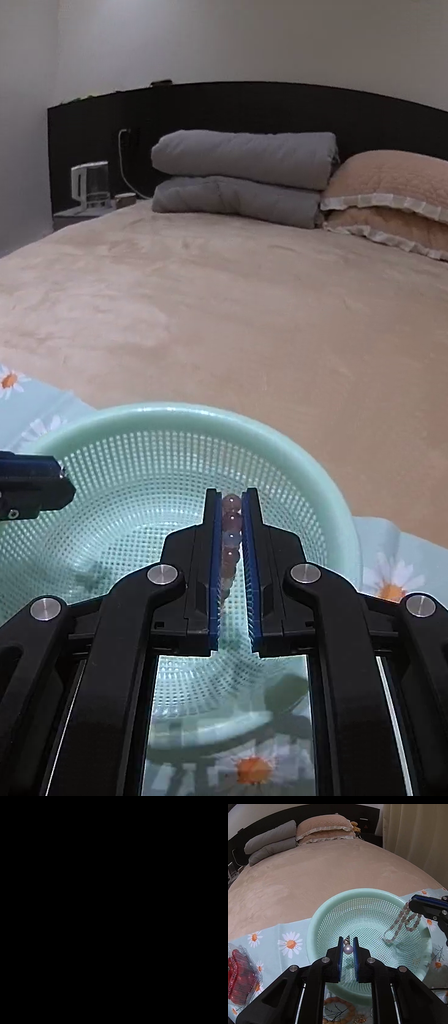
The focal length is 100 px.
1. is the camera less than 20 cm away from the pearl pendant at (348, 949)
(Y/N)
Y.
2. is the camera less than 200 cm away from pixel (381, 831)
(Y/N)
Y.
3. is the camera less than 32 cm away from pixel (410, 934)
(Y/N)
Y.
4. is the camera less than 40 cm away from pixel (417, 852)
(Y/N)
N.
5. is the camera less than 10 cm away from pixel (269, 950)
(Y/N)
N.
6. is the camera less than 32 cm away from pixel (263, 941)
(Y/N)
Y.
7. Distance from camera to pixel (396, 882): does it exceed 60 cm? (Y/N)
N.
